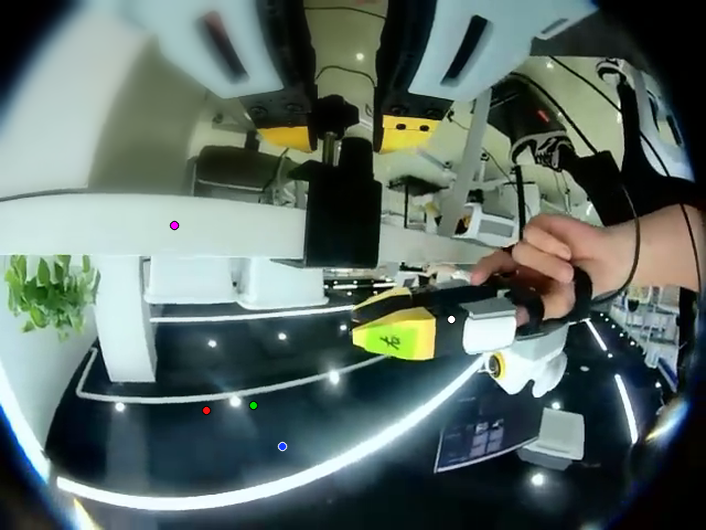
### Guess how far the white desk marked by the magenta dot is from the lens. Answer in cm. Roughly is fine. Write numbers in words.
seven centimetres

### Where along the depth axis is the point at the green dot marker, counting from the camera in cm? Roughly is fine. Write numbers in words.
two hundred sixty centimetres

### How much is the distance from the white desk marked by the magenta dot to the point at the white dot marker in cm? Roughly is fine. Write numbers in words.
fourteen centimetres

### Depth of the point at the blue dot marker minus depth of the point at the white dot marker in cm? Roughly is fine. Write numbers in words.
one hundred eighty-nine centimetres

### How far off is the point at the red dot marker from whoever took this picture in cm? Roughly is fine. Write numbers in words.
two hundred twenty-three centimetres

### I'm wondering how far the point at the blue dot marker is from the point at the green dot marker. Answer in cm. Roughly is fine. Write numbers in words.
eighty-two centimetres

